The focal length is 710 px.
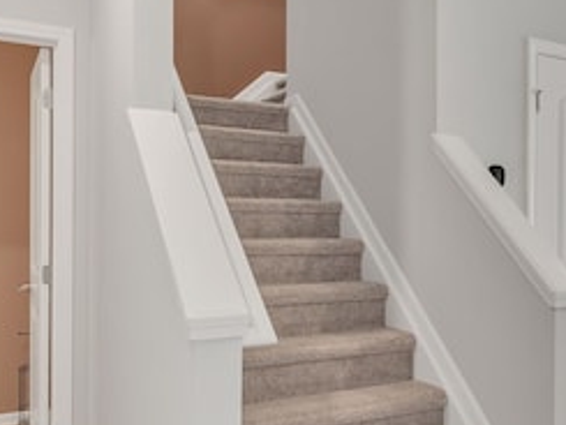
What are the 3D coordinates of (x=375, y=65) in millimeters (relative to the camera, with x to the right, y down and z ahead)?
(440, -672, 3282)

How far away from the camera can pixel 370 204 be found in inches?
130

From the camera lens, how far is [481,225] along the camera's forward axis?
2.50 m

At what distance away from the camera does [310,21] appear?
3.95 meters

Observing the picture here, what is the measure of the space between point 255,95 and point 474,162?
2413mm

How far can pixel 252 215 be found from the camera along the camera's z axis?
11.0 feet

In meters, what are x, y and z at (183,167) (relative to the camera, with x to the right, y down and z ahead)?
(-0.27, -0.13, 2.19)

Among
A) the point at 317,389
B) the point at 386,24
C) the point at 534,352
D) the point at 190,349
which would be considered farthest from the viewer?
the point at 386,24

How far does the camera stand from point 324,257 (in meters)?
3.25

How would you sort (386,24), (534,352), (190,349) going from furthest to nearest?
(386,24) → (534,352) → (190,349)

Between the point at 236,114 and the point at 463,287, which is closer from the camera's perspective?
the point at 463,287

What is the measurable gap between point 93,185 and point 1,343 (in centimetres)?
190

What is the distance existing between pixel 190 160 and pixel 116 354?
894 mm

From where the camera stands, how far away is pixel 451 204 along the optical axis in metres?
2.67

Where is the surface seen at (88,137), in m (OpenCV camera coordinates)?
(-0.81, -0.32, 3.31)

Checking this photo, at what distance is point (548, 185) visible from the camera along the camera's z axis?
10.3ft

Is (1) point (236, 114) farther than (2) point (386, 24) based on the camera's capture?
Yes

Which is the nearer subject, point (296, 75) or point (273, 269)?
point (273, 269)

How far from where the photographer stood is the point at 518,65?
10.0 feet

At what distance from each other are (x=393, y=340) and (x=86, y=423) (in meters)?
1.42

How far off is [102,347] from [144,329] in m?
0.88

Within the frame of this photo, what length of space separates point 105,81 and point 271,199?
0.91 metres

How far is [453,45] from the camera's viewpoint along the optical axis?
291 centimetres
